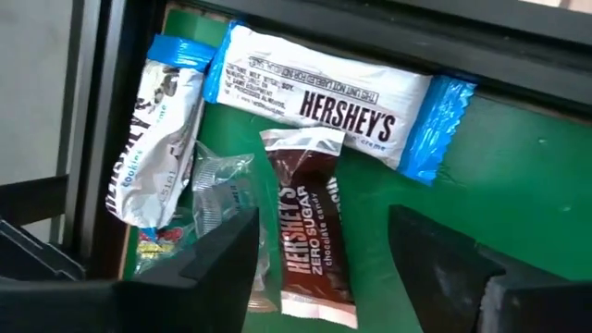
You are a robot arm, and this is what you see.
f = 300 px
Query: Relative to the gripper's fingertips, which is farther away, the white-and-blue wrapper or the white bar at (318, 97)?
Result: The white-and-blue wrapper.
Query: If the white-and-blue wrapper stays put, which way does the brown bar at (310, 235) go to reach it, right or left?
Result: Left.
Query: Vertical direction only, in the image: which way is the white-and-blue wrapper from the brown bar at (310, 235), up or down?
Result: Up.
